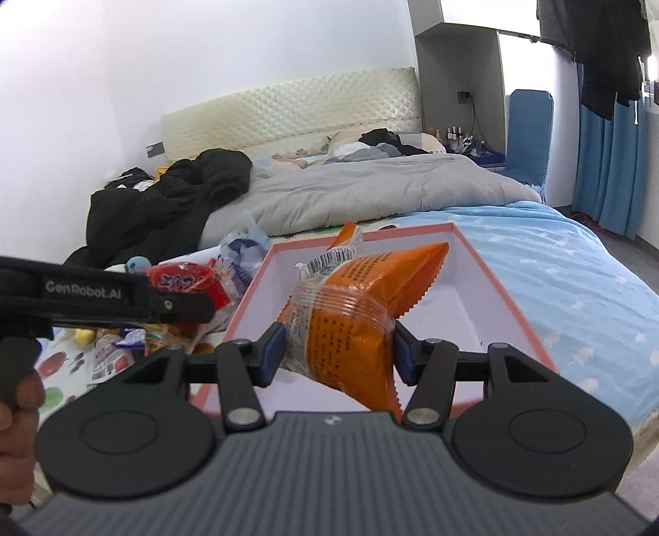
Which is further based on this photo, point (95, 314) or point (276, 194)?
point (276, 194)

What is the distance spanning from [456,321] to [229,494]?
43.4 centimetres

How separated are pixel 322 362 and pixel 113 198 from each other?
0.92m

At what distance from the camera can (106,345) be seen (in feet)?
1.39

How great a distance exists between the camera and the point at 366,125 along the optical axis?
184.8cm

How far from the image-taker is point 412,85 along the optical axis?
1.76 m

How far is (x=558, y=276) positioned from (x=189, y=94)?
2.28 m

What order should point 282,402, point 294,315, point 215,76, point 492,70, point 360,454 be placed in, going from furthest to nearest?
point 215,76 > point 492,70 > point 282,402 > point 294,315 > point 360,454

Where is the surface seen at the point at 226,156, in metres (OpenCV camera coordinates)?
(-0.351, -0.320, 0.912)

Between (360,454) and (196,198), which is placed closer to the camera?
(360,454)

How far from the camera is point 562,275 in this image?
45.6 centimetres

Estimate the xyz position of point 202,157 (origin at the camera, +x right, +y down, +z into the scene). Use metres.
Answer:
(-0.459, -0.341, 0.957)

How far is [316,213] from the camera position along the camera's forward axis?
800mm

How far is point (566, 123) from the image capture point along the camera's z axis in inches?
58.26

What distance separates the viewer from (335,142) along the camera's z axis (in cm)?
174.9

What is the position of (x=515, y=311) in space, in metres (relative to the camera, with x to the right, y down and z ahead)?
(0.174, 0.054, 0.254)

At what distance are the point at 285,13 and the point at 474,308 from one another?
6.996 feet

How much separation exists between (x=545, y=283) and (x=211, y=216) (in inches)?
32.39

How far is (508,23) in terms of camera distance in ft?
3.81

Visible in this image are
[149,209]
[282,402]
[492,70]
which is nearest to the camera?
[282,402]

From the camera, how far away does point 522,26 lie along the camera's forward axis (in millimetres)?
1158

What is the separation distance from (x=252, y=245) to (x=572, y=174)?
2.24 m

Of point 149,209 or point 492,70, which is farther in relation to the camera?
point 492,70
